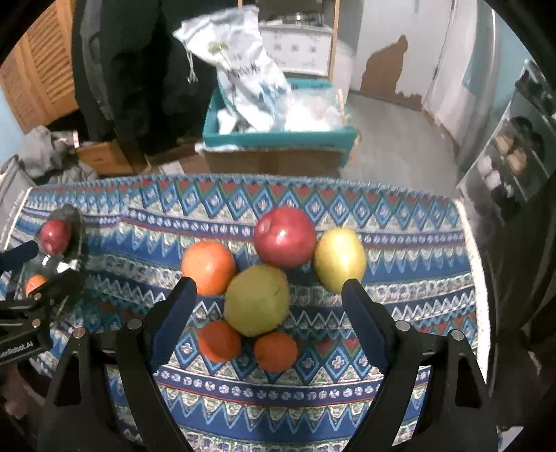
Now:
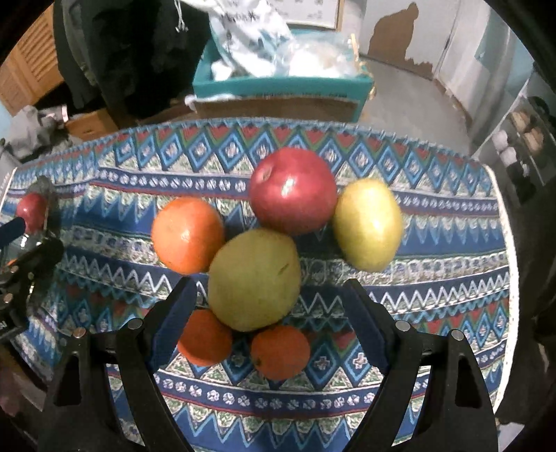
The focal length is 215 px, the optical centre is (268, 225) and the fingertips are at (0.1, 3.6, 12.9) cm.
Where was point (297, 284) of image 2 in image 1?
[287, 304]
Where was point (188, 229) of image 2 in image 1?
[211, 264]
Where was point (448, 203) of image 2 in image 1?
[415, 238]
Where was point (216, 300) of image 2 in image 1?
[229, 315]
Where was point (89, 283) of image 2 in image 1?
[122, 301]
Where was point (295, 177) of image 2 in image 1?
[286, 230]
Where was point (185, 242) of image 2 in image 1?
[208, 274]
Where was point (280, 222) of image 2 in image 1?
[275, 260]
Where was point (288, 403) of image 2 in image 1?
[282, 394]
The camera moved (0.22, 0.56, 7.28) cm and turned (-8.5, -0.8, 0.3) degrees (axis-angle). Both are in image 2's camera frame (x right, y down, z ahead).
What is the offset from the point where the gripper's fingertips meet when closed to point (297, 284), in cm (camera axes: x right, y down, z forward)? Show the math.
Match in image 1: (287, 304)
Lens distortion: too large to triangulate
Estimated depth ≈ 14.1 cm
Right of the camera = (x - centre x) · depth / focal length = (297 - 268) · 14.1 / 215 = 1.9 cm
Down from the camera = (y - centre y) · depth / focal length = (284 - 225) · 14.1 / 215 = 3.9 cm
Offset = (right, down, depth) - fingertips = (1.9, 3.9, 14.1) - (0.1, 3.6, 12.9) = (1.8, 0.3, 1.2) cm
If I closed now, would that point be between the fingertips? maybe
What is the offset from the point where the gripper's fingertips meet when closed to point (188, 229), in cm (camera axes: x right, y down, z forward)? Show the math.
Match in image 1: (211, 264)
Lens distortion: small
Without the rotation = (211, 264) rotated by (8.5, 0.8, -0.3) degrees = (215, 232)
Parallax in x = 215 - 188 = 27 px
Pixels from centre = 215 - 268 = -53 px
Depth = (focal length · move right - pixels from centre · move ahead) / parallax = (215 · 0.22 - (-53) · 7.28) / 27 = (47.3 - (-385.84)) / 27 = 433.14 / 27 = 16.0 cm
Right of the camera ≈ -6.3 cm
Down from the camera ≈ 0.3 cm
Offset = (right, down, depth) - fingertips = (-6.3, 0.3, 16.0) - (0.1, 3.6, 12.9) = (-6.4, -3.3, 3.1) cm
If I closed now, would that point be between the fingertips? no
